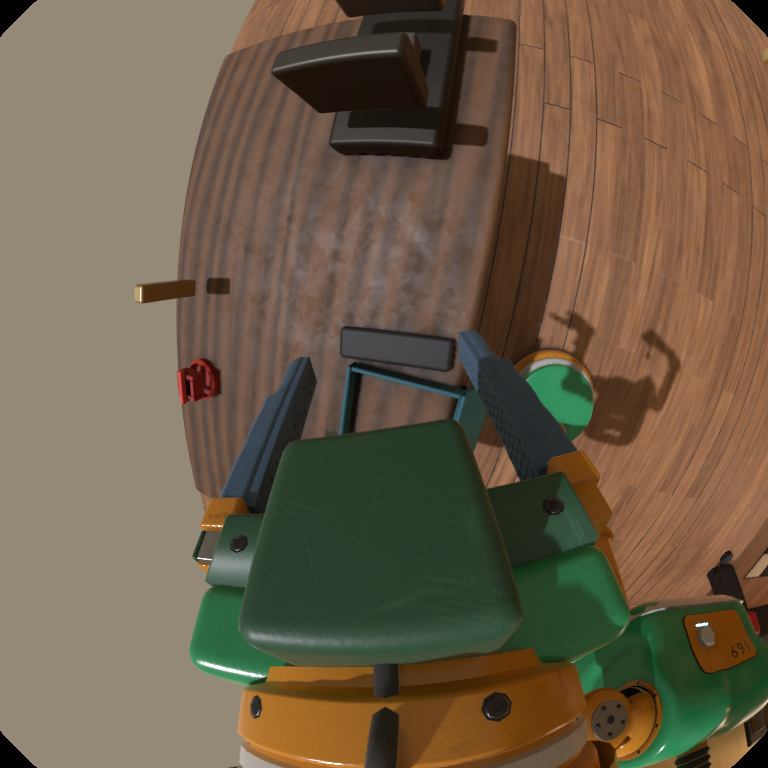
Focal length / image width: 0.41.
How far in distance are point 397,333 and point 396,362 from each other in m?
0.047

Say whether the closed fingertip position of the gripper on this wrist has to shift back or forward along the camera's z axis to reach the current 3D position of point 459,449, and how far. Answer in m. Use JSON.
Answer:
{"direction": "back", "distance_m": 0.124}

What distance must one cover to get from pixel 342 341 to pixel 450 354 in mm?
180

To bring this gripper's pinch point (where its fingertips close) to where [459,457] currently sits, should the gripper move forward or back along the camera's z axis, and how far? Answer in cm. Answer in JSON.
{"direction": "back", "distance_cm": 12.6}

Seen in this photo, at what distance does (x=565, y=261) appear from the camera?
1089 millimetres

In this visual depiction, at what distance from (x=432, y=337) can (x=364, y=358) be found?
0.389 feet

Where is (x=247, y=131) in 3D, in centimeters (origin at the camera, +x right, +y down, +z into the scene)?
(-28.7, -53.0, 45.9)

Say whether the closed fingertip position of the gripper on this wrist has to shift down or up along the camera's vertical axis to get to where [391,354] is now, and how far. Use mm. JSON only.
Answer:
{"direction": "up", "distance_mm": 33}

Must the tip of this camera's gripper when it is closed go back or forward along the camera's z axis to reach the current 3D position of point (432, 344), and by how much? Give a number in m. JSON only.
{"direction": "forward", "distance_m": 0.306}

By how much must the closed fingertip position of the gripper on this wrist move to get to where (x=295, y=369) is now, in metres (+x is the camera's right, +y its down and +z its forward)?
(-0.045, 0.007, -0.016)

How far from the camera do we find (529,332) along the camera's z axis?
1.229m

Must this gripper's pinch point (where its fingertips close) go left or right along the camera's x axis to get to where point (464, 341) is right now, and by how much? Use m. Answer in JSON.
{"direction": "right", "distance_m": 0.039}

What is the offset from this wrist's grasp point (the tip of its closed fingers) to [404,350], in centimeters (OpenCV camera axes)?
(3.2, -3.8, 32.2)

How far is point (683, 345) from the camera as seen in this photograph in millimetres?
986

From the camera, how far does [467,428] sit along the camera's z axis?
567 mm

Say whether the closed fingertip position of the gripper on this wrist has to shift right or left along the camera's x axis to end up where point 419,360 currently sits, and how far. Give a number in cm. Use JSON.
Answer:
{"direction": "right", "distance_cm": 5.5}

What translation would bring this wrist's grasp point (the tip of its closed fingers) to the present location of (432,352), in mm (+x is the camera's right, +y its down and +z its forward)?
(74, -34, 309)

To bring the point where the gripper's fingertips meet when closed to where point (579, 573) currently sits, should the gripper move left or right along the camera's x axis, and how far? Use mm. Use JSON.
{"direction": "right", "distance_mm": 33}

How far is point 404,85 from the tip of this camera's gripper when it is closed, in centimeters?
32.6

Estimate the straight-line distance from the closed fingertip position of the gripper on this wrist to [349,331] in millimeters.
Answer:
352
